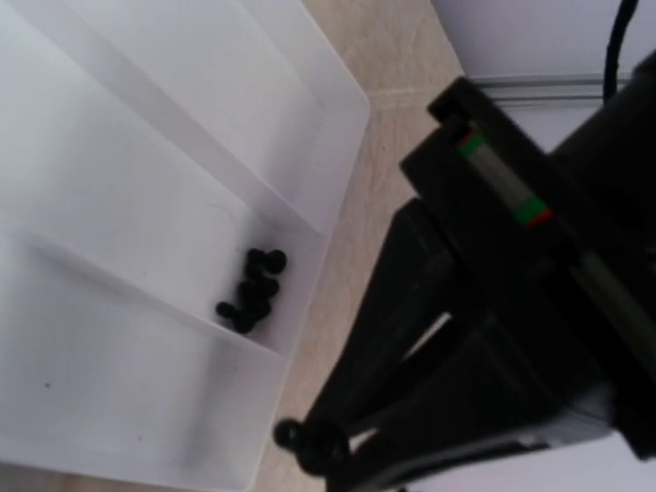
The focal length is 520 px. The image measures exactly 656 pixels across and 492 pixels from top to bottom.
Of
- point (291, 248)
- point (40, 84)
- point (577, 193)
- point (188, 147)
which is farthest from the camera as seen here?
point (291, 248)

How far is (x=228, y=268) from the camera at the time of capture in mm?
301

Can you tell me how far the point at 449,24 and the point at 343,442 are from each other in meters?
0.615

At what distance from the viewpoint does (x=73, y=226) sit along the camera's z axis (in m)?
0.216

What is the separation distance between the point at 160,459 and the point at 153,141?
0.168 metres

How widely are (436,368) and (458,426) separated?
5.4cm

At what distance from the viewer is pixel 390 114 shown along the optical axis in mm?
460

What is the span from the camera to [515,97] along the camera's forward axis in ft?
2.250

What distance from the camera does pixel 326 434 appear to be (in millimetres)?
132

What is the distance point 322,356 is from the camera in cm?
39.8

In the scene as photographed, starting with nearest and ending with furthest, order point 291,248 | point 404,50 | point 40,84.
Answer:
point 40,84, point 291,248, point 404,50

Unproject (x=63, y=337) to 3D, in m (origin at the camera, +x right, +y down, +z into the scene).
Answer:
(-0.115, 0.040, 0.215)

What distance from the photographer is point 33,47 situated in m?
0.192

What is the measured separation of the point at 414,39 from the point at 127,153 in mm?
355

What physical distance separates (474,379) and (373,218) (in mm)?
358

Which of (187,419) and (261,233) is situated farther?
(261,233)

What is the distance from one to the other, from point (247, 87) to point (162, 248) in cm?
11.1

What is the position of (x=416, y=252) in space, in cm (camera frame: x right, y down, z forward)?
(2.0, 0.1, 11.1)

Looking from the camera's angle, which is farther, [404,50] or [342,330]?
[404,50]

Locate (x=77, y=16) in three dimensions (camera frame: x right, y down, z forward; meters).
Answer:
(-0.101, -0.094, 0.192)

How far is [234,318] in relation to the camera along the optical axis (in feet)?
0.986

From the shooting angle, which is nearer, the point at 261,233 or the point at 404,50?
the point at 261,233

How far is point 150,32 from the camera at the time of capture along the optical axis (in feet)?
0.788
